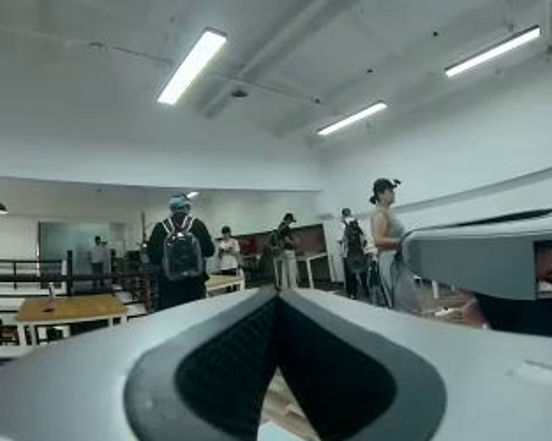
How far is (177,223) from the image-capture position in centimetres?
229.1

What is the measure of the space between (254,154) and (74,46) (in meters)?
3.262

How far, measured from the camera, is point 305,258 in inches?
224.72

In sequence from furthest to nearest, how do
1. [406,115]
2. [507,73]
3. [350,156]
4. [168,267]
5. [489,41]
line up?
[350,156] → [406,115] → [507,73] → [489,41] → [168,267]

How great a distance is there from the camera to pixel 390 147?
180.77 inches

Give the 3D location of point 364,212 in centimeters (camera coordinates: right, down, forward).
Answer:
(172.1, -12.1, 510.8)

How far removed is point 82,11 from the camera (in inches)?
70.93

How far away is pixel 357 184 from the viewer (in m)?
5.147

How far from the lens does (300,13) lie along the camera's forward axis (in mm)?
2099

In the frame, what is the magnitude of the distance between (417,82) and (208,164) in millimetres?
3588

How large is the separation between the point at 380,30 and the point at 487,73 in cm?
213.5

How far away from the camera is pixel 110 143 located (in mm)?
3128

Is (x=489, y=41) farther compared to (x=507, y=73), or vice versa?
(x=507, y=73)

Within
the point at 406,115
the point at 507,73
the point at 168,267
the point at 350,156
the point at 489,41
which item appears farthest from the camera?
the point at 350,156

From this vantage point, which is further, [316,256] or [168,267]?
[316,256]

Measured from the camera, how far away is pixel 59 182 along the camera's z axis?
9.041 ft

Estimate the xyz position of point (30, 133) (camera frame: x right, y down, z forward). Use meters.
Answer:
(-3.016, -0.905, 2.454)

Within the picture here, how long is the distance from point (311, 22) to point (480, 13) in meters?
2.112

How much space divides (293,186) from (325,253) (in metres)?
1.646

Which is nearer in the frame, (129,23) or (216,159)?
(129,23)

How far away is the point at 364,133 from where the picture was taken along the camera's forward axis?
16.110ft

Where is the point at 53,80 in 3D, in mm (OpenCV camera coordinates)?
(-2943, -1674, 2547)

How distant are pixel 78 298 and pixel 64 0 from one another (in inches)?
121.67
